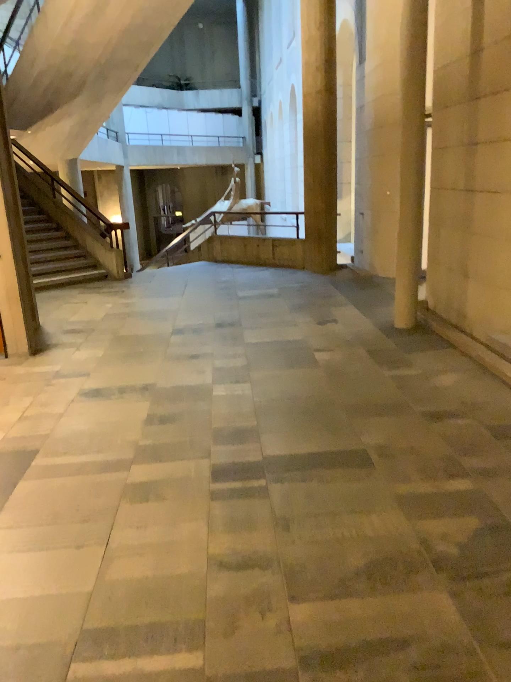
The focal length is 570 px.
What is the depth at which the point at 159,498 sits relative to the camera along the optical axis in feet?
9.47

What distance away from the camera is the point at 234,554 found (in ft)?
7.96

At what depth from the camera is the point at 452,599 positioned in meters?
2.11

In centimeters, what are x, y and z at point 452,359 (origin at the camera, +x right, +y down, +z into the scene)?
(169, 22, 484)

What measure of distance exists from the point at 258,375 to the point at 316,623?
268 centimetres

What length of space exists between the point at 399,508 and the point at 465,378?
1.99 meters

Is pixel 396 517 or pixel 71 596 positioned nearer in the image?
pixel 71 596

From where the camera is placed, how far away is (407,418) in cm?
369

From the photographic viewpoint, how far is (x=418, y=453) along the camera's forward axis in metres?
3.22

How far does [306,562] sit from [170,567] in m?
0.57

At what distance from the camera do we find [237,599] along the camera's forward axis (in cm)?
216

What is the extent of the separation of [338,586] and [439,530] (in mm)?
598

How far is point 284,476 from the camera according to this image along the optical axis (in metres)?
3.04

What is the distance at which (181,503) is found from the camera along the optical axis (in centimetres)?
283

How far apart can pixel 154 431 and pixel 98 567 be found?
133 centimetres

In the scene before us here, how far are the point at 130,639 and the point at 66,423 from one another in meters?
2.12

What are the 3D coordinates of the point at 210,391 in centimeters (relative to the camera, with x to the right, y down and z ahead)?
(-34, 44, 434)

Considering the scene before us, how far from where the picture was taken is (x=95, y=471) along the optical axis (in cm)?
319

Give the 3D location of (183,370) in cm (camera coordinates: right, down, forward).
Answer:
(-60, 31, 483)
